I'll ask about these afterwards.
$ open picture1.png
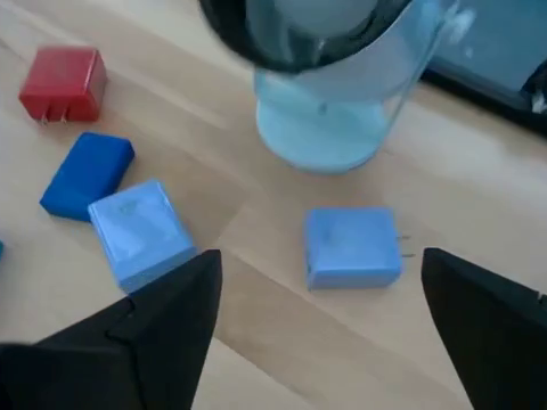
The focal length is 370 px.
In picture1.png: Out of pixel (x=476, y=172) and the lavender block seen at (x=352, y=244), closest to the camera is the lavender block seen at (x=352, y=244).
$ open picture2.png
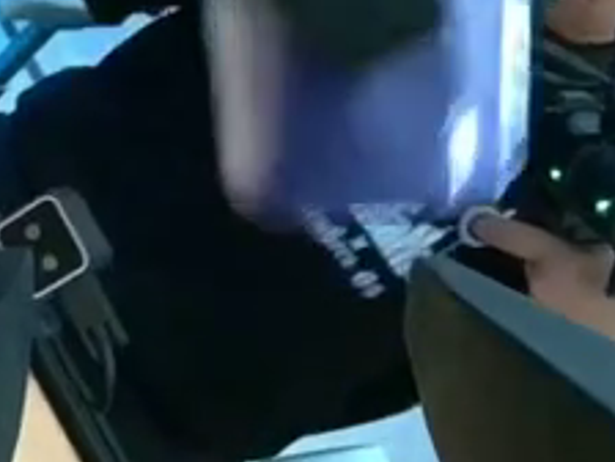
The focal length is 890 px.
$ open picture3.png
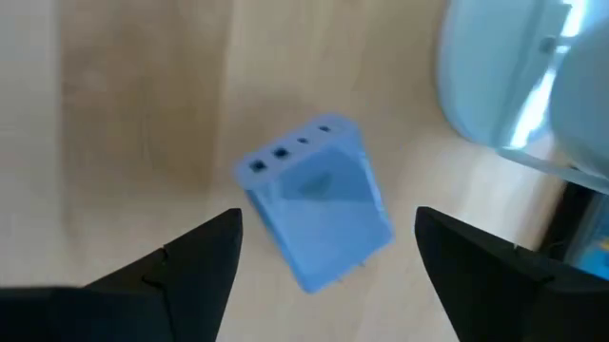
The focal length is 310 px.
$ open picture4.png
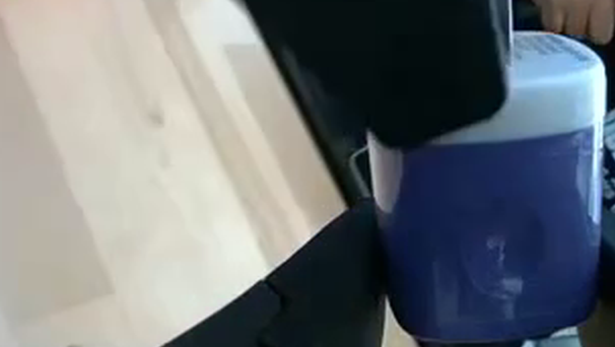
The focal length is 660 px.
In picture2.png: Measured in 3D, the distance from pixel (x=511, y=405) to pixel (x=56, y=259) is 38.7 cm.
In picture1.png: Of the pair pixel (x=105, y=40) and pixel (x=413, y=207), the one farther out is pixel (x=105, y=40).
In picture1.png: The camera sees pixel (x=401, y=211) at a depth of 26.6 cm.
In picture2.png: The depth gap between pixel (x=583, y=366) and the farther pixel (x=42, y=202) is 36.1 cm.
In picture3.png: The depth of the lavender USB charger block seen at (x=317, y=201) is 11.0 cm.
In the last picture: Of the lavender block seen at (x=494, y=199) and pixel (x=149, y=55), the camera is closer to the lavender block seen at (x=494, y=199).
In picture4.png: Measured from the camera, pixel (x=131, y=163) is 36.5 cm away.
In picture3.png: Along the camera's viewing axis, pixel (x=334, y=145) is 10.7 cm out.
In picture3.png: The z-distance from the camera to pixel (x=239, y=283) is 14.1 cm.
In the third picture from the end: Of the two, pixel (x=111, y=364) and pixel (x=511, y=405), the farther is pixel (x=111, y=364).
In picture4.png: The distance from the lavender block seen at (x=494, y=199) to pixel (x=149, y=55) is 36.3 cm.
